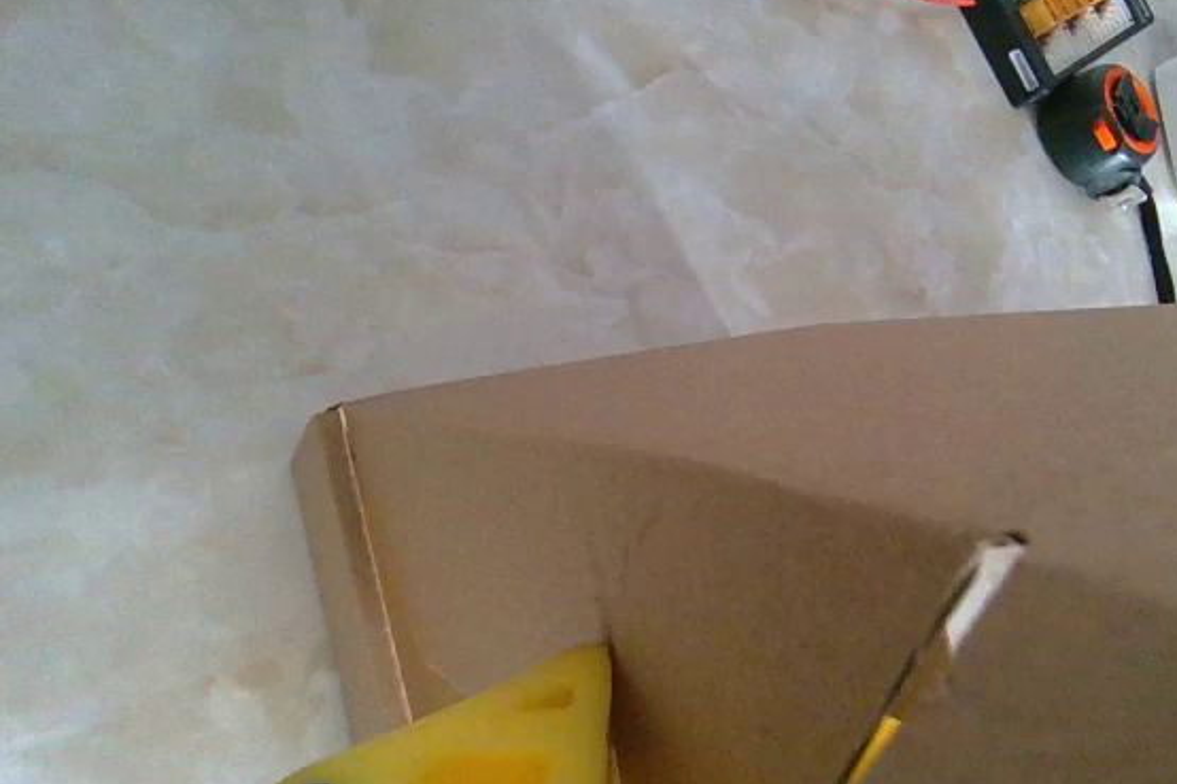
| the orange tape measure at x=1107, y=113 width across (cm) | 5.7 |
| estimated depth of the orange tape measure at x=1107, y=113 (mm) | 388 |
